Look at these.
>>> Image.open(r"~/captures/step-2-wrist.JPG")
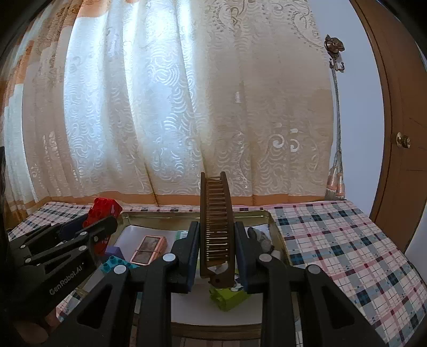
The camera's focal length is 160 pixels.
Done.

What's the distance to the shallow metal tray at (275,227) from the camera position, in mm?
233 mm
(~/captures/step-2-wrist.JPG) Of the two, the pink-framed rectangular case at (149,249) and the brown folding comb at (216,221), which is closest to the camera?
the brown folding comb
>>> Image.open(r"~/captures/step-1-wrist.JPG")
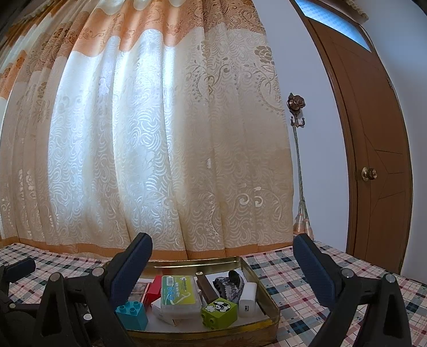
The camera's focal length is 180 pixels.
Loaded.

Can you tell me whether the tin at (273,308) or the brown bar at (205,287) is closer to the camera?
the tin
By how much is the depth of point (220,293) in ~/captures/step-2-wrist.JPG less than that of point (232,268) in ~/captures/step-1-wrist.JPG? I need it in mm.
178 mm
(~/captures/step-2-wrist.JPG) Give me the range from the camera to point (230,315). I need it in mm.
143 mm
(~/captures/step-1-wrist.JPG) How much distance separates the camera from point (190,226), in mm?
431 mm
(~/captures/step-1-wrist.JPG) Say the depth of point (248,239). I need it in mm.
436 mm
